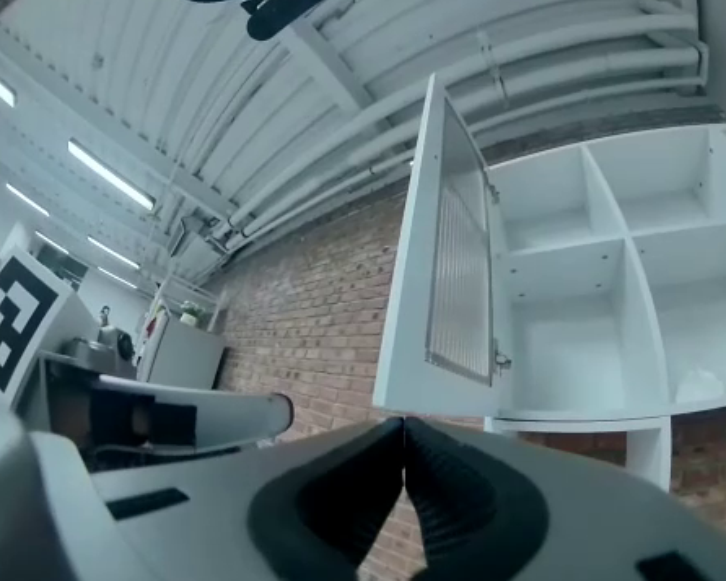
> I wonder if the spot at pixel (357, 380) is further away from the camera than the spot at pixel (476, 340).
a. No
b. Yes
b
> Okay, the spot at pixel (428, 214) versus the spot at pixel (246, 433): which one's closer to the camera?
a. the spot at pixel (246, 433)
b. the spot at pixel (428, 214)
a
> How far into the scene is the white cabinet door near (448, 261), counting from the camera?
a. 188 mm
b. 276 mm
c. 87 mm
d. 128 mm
b
